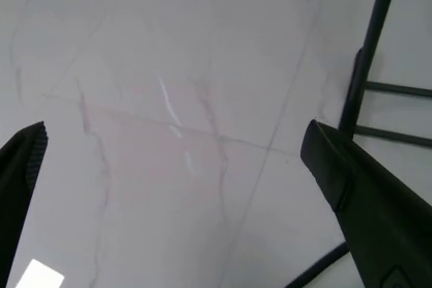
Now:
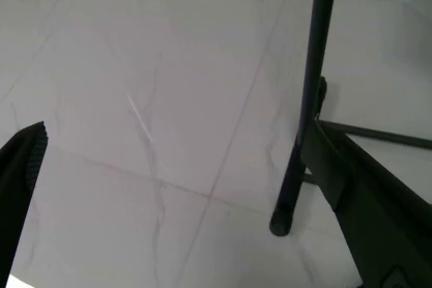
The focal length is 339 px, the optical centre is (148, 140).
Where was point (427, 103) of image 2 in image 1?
out of view
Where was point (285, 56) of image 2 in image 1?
[331, 30]
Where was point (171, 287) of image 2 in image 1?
[238, 223]
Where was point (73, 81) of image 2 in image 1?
[131, 55]
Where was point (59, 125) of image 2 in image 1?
[121, 93]
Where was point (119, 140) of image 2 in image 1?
[180, 104]
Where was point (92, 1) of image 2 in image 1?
out of view
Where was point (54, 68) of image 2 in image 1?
[112, 45]
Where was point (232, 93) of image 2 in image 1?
[284, 62]
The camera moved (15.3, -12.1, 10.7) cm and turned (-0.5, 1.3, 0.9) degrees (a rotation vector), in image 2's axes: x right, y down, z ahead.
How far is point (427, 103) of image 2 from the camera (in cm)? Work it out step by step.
In image 1: out of view, so can't triangulate
Depth ~ 75.0 cm
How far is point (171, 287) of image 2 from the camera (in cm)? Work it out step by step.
In image 1: (238, 223)
Lens distortion: small
Corrected for the turn = (238, 223) rotated by (0.5, -1.3, -0.9) degrees = (231, 218)
Disparity in y = 218 - 287 = -69 px
Pixels from centre = 218 - 140 = 78 px
Depth = (focal length * move down - pixels from centre * move ahead) / disparity = (339 * (-12.1) - 78 * 10.7) / (-69) = (-4101.9 - 834.6) / (-69) = -4936.5 / (-69) = 71.5 cm
